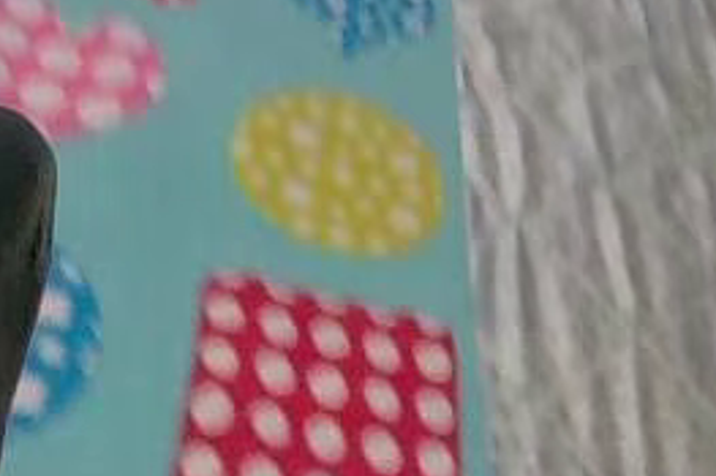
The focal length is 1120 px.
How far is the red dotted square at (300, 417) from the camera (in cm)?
54.4
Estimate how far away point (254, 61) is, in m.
0.701
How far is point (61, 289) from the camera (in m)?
0.523
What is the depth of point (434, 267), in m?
0.624
